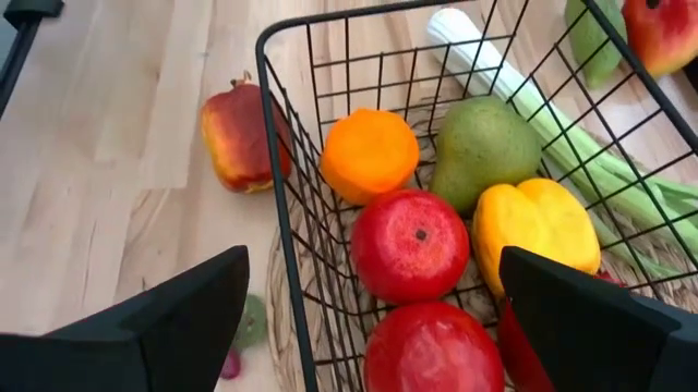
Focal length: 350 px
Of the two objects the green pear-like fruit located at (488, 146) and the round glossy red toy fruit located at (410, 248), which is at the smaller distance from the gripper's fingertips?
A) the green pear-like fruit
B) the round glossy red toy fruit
B) the round glossy red toy fruit
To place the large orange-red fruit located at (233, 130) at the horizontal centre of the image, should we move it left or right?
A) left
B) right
B) right
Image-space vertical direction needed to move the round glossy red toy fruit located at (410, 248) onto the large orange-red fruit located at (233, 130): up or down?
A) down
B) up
B) up
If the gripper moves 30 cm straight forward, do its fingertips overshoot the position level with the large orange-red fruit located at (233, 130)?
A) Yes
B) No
A) Yes
